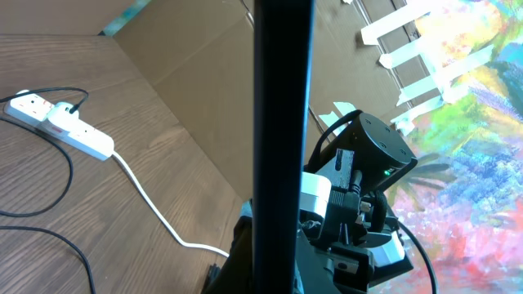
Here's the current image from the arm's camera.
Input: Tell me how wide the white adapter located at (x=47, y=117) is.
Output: Maybe 0.072 m.
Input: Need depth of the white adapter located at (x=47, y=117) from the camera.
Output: 0.510 m, roughly.
